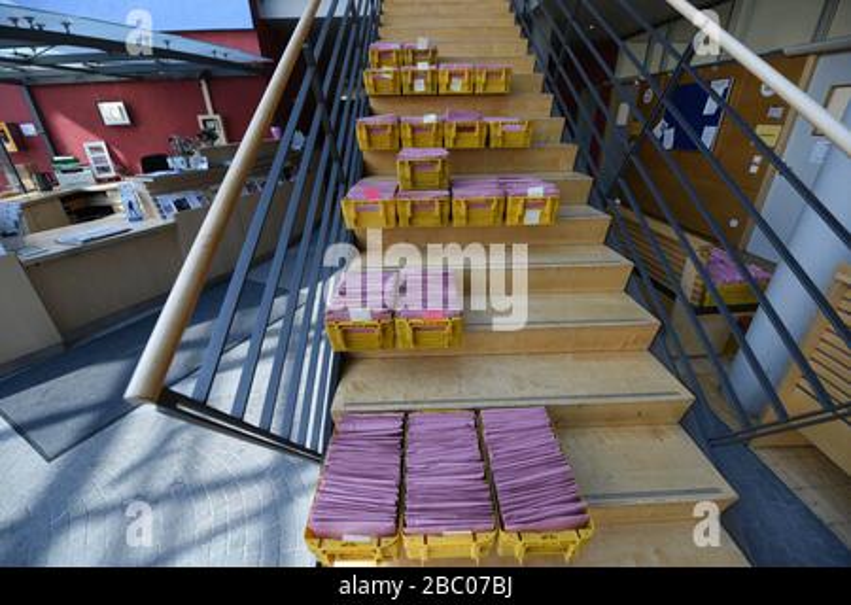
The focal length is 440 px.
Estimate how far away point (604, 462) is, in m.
1.484
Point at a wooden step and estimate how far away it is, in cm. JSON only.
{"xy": [519, 386], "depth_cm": 162.0}
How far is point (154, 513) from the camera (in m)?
2.049
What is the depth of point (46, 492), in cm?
217.3
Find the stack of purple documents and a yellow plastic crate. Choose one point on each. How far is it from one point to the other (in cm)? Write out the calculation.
Stack of purple documents: pixel (532, 473), depth ≈ 130.8 cm
Yellow plastic crate: pixel (543, 543), depth ≈ 120.4 cm
Offset across the image ≈ 15.1 cm
Depth offset = 130.8 - 120.4 = 10.4 cm
Distance = sqrt(offset across the image^2 + depth offset^2) = sqrt(15.1^2 + 10.4^2) = 18.3 cm
